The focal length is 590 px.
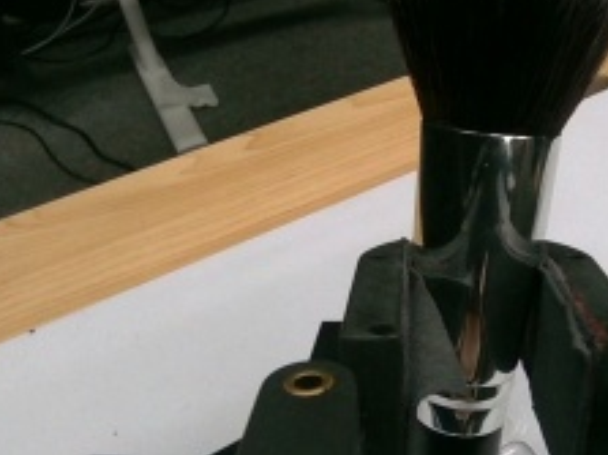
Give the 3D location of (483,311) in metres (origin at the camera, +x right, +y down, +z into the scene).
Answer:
(0.028, 0.013, 0.088)

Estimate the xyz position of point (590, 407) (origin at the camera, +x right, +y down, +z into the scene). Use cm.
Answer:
(3.6, 2.3, 6.8)

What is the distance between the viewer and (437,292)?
0.091 metres

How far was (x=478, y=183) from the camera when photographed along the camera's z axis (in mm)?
86

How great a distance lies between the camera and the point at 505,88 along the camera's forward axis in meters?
0.083

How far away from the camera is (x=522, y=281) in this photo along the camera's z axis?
8.8 centimetres

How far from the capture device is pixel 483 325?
0.088m

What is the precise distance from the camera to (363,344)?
7.4 centimetres

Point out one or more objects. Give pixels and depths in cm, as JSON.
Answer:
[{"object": "makeup brush", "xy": [486, 170], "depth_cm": 8.6}]

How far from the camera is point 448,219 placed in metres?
0.090

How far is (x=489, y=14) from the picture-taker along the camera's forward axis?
0.080 m

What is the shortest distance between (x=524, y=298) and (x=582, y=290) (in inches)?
0.41
